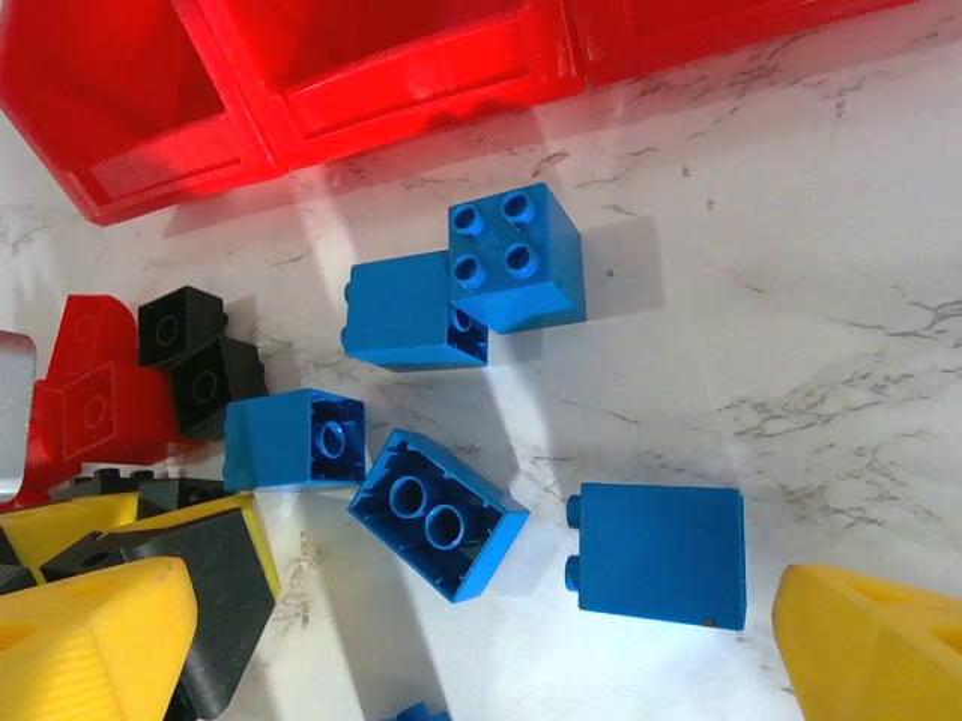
Q1. If you stuck a marker halfway between the red lego seen at [98, 326] and the larger blue brick seen at [439, 514], which side of the marker would the larger blue brick seen at [439, 514] be on, left or right?
A1. right

Q2. If the arm carries something sideways from the red lego seen at [98, 326] to the larger blue brick seen at [439, 514], which direction does it move across the picture, right or left?
A2. right

